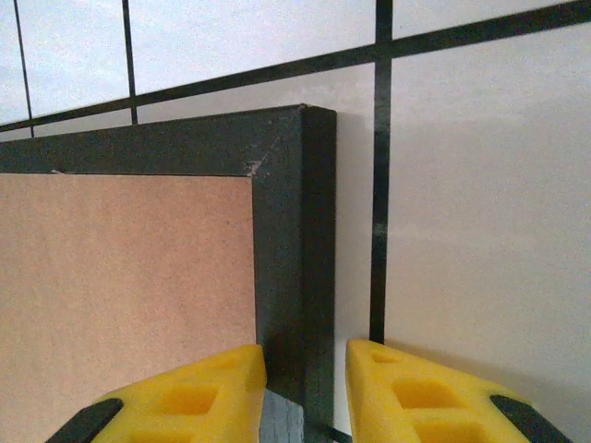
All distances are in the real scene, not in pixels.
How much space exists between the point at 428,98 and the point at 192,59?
0.253 ft

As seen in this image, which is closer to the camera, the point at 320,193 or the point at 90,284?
the point at 320,193

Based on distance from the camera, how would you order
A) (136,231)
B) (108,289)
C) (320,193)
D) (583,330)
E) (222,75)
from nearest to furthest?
(583,330) < (320,193) < (222,75) < (136,231) < (108,289)

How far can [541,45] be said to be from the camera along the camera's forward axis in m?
0.064

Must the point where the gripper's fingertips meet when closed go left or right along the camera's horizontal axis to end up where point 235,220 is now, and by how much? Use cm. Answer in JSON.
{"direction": "left", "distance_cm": 1.9}

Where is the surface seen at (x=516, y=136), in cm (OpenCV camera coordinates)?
(4.2, -1.7, 6.8)

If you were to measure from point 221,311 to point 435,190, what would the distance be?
0.238ft

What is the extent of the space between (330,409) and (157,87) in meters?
0.119

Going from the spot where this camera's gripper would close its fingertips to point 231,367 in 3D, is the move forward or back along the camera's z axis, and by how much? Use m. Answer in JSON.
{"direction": "back", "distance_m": 0.018}

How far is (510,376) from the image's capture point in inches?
2.91

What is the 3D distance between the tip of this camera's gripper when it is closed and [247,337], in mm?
22

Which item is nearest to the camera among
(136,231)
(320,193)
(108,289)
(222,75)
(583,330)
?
(583,330)

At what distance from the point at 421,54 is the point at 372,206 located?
34 millimetres

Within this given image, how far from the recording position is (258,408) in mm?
84

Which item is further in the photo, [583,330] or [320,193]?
[320,193]

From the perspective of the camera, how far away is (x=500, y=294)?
7.3 cm

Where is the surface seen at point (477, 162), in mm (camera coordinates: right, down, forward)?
(36, -12, 72)

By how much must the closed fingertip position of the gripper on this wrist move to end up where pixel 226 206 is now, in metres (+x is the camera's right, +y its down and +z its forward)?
(-0.022, -0.040, 0.011)

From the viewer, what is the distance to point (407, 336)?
0.282ft

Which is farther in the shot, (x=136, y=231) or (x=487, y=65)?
(x=136, y=231)

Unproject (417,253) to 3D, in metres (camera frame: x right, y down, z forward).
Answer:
(0.028, 0.006, 0.082)

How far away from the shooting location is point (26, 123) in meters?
0.198

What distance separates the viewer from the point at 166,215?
0.400 feet

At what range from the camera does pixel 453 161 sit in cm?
7.5

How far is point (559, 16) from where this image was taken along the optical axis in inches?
2.44

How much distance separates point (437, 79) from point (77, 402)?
22.4cm

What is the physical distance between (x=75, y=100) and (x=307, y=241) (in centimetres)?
14.2
